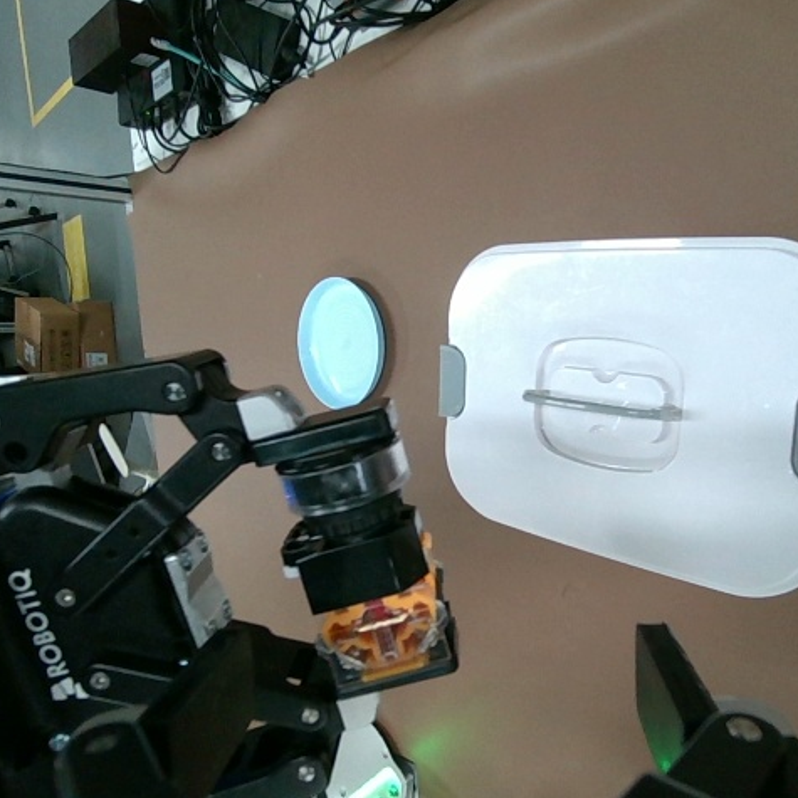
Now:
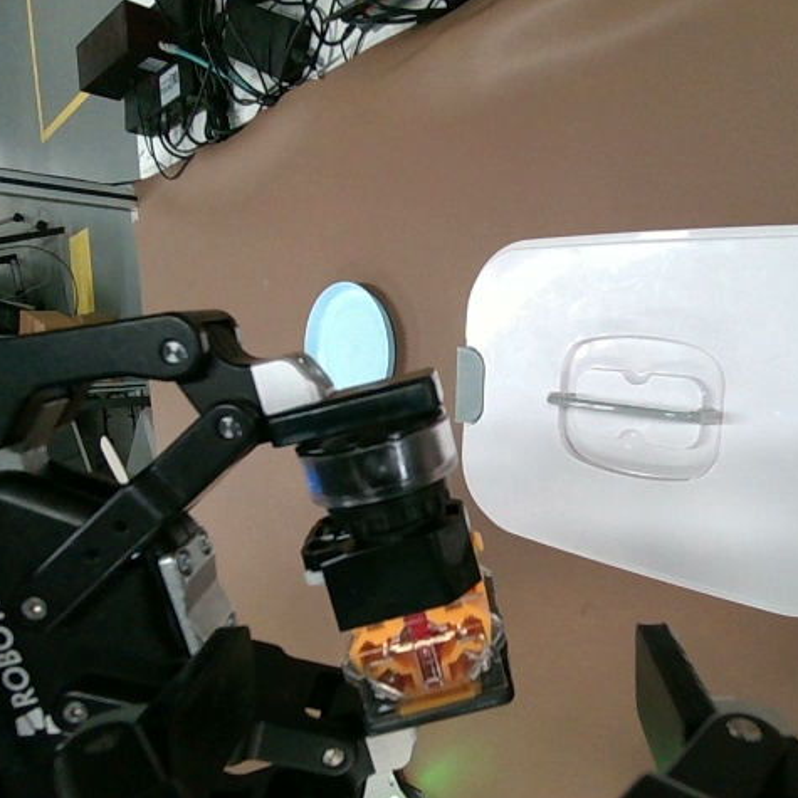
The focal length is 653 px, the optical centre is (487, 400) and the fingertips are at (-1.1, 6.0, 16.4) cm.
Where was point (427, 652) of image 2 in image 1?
[384, 631]
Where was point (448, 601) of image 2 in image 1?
[400, 590]
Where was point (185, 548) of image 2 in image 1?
[186, 547]
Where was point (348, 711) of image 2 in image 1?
[322, 680]
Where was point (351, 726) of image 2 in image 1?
[325, 692]
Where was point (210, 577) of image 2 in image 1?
[207, 570]
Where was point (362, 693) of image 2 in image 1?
[331, 664]
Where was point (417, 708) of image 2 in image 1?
[377, 676]
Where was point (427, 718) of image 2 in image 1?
[385, 684]
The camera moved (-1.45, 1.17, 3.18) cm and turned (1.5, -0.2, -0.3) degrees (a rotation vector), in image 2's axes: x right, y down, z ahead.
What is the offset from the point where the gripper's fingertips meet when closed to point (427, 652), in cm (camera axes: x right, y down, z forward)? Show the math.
Match in image 1: (384, 631)
Lens distortion: small
Corrected for the turn = (384, 631) rotated by (-1.5, 0.2, 0.3) degrees = (384, 650)
Parallax in x = 384 − 427 = -43 px
Pixels from centre = 384 − 487 = -103 px
Depth = (focal length × move right − pixels from centre × move ahead) / parallax = (653 × (-1.45) − (-103) × 3.18) / (-43) = (-946.85 − (-327.54)) / (-43) = -619.31 / (-43) = 14.4 cm
Right of the camera = (x − centre x) × depth / focal length = (427 − 487) × 14.4 / 653 = -1.3 cm
Down from the camera = (y − centre y) × depth / focal length = (652 − 400) × 14.4 / 653 = 5.6 cm
Offset = (right, down, depth) − fingertips = (-1.3, 5.6, 14.4) − (-1.1, 6.0, 16.4) = (-0.2, -0.4, -2.0) cm
If I closed now, would that point be between the fingertips? yes
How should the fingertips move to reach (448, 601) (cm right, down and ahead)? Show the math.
Match in image 1: (400, 590)
Lens distortion: small
Corrected for the turn = (400, 590) rotated by (-1.5, 0.2, 0.3) degrees = (401, 608)
Parallax in x = 401 − 448 = -47 px
Pixels from centre = 401 − 487 = -86 px
Depth = (focal length × move right − pixels from centre × move ahead) / parallax = (653 × (-1.45) − (-86) × 3.18) / (-47) = (-946.85 − (-273.48)) / (-47) = -673.37 / (-47) = 14.3 cm
Right of the camera = (x − centre x) × depth / focal length = (448 − 487) × 14.3 / 653 = -0.9 cm
Down from the camera = (y − centre y) × depth / focal length = (601 − 400) × 14.3 / 653 = 4.4 cm
Offset = (right, down, depth) − fingertips = (-0.9, 4.4, 14.3) − (-1.1, 6.0, 16.4) = (0.2, -1.6, -2.1) cm
If I closed now, would that point be between the fingertips? maybe
